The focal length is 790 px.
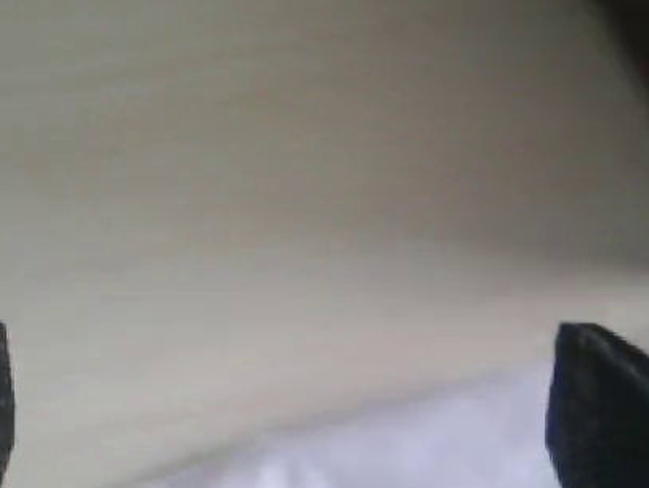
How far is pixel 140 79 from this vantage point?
0.404m

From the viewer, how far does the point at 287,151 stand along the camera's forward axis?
37.2cm

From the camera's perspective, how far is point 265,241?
1.136 ft

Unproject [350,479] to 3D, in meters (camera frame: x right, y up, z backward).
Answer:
(0.009, -0.083, -0.292)

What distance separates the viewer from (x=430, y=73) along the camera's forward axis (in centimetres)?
39.0

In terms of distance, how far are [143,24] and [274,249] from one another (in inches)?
6.64

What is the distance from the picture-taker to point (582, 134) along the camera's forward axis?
0.363 m

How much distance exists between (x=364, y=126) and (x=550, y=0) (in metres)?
0.125

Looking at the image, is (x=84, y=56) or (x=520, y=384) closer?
(x=520, y=384)

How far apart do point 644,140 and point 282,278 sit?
17.2 centimetres

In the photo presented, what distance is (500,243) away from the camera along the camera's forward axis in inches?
13.24

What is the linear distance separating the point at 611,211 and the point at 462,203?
61 millimetres

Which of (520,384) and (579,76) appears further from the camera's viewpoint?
(579,76)

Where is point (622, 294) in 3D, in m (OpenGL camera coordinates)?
(0.116, -0.019, -0.321)

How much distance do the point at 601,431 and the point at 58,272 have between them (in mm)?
284

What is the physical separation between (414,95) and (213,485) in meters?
0.201

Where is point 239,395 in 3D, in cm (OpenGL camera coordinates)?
(-3.3, -5.8, -31.1)

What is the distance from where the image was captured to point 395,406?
0.304m

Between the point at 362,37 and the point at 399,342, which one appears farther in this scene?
the point at 362,37

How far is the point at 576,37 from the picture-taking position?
395 millimetres

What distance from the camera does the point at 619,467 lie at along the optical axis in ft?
0.342
